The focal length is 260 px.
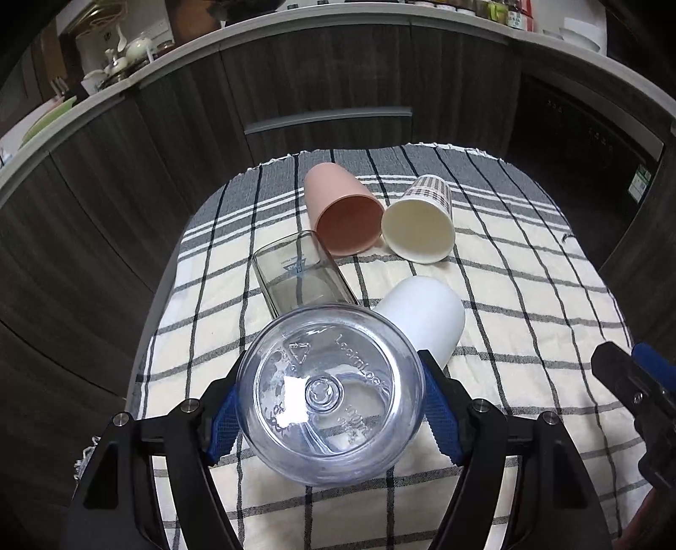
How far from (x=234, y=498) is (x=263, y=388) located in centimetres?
15.2

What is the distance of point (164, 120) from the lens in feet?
2.17

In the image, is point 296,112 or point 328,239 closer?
point 328,239

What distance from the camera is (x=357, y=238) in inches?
10.77

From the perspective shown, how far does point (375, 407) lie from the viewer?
0.257 ft

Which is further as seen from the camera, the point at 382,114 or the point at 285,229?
the point at 382,114

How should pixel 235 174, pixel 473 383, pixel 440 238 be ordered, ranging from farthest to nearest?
pixel 235 174 > pixel 440 238 > pixel 473 383

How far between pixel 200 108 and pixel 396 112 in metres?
0.69

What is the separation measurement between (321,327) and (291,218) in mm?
259

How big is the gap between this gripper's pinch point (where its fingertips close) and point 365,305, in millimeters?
114

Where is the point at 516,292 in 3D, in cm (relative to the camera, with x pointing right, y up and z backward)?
(19.0, -0.6, -22.4)

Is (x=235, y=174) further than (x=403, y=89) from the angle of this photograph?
Yes

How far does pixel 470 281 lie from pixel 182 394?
30.4 centimetres

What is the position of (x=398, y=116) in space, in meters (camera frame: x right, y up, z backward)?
(0.216, 0.587, -0.733)

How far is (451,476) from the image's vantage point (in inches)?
5.49

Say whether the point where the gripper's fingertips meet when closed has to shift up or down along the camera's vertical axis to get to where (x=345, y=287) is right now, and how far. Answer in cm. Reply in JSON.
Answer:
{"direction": "up", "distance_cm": 3.5}

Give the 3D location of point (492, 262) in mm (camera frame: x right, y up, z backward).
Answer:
(175, 27, -250)

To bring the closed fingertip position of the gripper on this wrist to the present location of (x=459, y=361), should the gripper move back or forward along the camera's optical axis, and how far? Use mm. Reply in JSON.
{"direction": "forward", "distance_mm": 64}

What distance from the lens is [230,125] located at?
73.8 centimetres

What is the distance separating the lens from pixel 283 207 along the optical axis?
1.111 feet

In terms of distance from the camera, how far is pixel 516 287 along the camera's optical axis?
0.747 feet

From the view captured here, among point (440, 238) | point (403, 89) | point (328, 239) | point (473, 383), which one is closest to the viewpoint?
point (473, 383)

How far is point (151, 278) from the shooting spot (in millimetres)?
786

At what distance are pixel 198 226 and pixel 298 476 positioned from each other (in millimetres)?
368

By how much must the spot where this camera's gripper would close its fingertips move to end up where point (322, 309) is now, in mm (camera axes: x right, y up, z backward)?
(-4, 27, 37)

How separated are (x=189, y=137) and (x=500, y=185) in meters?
1.00

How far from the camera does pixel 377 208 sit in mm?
241
